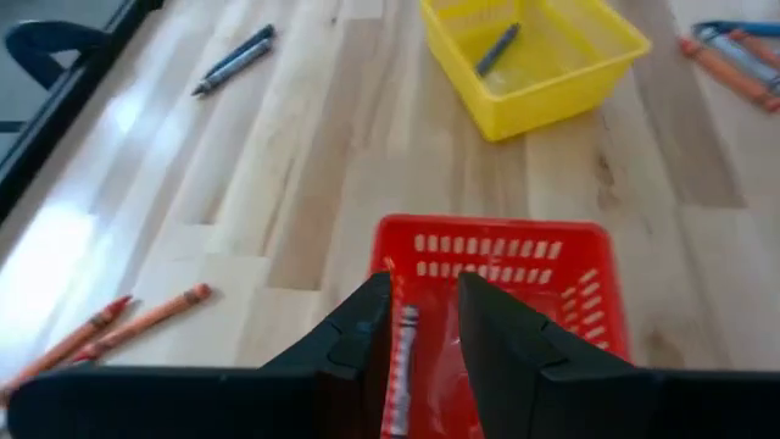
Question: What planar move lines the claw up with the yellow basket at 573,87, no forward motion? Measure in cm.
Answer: right: 10.7 and up: 5.1

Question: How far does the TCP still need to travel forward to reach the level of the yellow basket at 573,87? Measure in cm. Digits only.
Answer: 17.4

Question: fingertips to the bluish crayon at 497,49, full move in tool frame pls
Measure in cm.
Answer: right: 7.8, up: 8.0 and forward: 26.9

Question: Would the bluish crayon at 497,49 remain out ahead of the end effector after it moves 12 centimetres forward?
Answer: Yes.

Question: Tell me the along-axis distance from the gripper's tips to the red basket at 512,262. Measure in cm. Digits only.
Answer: 10.0

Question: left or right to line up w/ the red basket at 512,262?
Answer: right

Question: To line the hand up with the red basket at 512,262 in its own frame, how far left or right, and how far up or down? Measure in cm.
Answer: right: 5.5 and down: 3.9

